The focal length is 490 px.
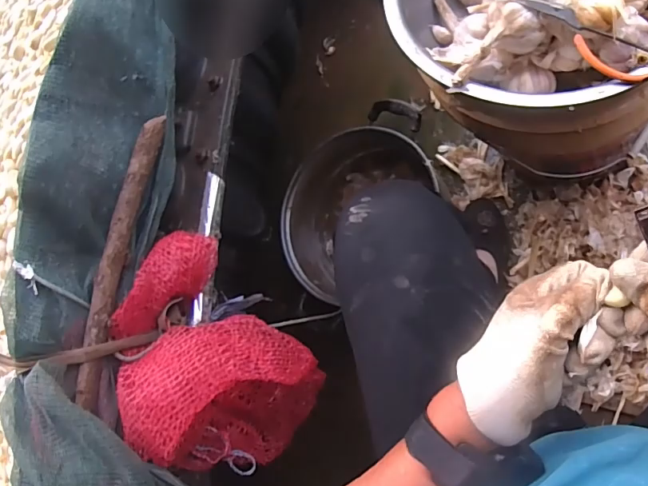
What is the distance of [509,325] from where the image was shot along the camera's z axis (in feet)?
0.90

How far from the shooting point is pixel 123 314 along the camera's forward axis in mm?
425

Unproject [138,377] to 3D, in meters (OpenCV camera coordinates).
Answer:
(-0.164, 0.102, 0.384)

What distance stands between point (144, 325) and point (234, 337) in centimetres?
9.7

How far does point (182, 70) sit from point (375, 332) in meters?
0.36

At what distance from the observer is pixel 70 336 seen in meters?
0.41

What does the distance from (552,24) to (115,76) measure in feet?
1.39

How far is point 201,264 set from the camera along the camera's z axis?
18.07 inches

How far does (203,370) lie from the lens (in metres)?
0.39

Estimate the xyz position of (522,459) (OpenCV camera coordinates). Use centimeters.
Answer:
(13.3, 15.2, 29.8)

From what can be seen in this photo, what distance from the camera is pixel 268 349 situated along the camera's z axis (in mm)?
440

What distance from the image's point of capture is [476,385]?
27.1 cm

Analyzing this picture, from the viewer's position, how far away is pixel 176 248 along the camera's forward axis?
1.467 ft

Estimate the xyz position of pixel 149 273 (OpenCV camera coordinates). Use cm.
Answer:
(-16.3, 2.1, 43.2)

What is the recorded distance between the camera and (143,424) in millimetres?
374
